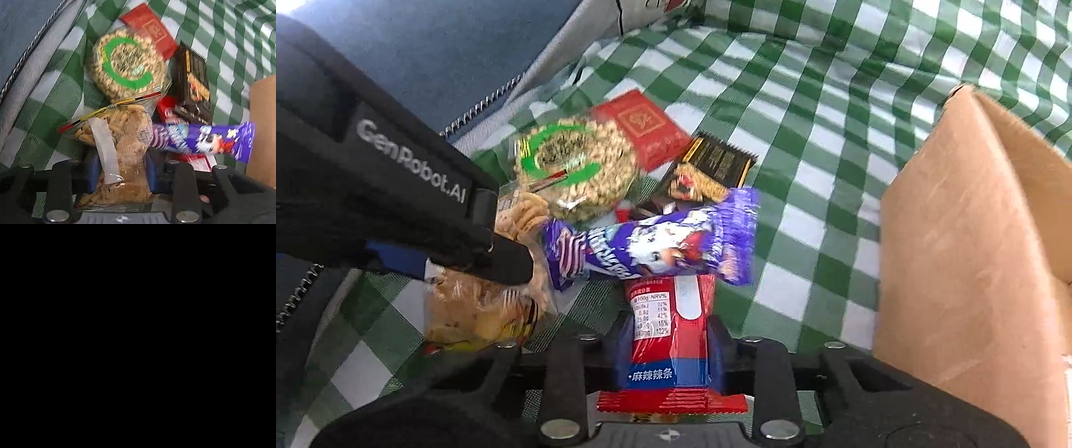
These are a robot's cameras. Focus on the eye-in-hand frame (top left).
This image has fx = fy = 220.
quick check: pixel (261, 216) or the flat red packet @ (150, 31) closer to cam?
Answer: Pixel (261, 216).
Depth estimate for the black packet @ (192, 79), please.
Answer: 24.3 cm.
Along the viewing direction, how far away is pixel (240, 44)?
Answer: 38.5 cm.
